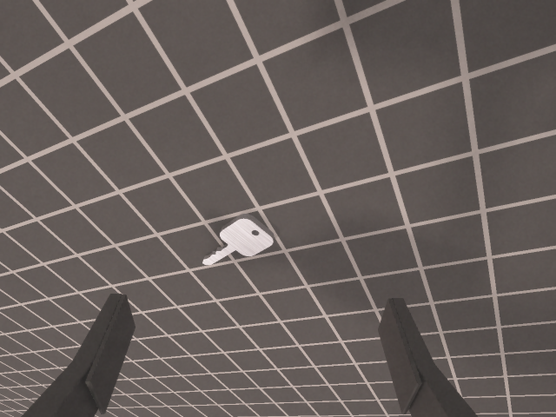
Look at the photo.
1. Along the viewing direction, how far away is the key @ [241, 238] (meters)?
That's 0.190 m.
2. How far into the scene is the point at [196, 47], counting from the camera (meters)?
The depth is 0.131 m.
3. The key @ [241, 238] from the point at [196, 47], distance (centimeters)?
9.5 cm or so.
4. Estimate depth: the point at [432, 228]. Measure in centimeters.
The point at [432, 228] sits about 17.2 cm away.
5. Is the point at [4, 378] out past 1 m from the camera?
no
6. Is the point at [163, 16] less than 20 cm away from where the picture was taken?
yes
